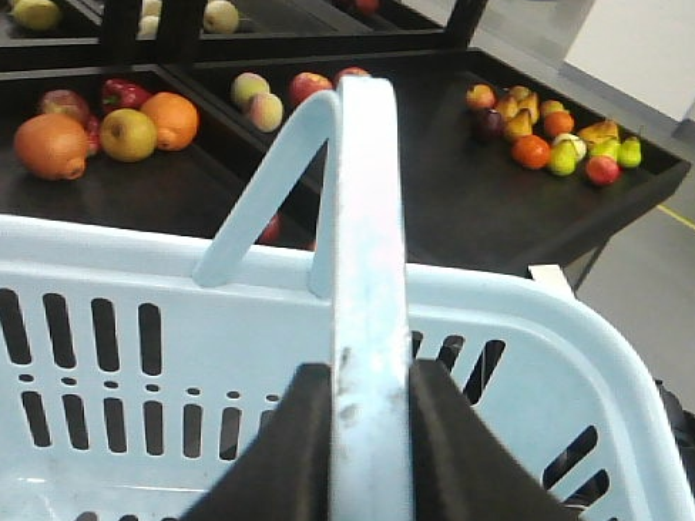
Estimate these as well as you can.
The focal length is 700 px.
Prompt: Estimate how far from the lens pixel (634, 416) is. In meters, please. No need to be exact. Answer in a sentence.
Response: As far as I can tell, pixel (634, 416) is 0.24 m from the camera.

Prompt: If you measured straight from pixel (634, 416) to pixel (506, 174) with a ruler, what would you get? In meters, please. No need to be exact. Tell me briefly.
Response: Straight-line distance, pixel (634, 416) to pixel (506, 174): 1.35 m.

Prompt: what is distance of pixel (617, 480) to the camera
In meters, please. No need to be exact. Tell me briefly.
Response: The depth of pixel (617, 480) is 0.23 m.

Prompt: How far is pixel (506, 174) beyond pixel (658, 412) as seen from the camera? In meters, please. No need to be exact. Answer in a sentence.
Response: From the viewpoint, pixel (506, 174) is farther than pixel (658, 412) by approximately 1.30 m.

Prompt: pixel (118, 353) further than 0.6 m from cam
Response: no

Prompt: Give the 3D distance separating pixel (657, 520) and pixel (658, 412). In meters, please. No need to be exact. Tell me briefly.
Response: The 3D distance between pixel (657, 520) and pixel (658, 412) comes to 0.03 m.

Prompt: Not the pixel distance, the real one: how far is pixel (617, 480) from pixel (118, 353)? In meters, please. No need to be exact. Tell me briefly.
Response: The estimated distance from pixel (118, 353) to pixel (617, 480) is 0.18 m.

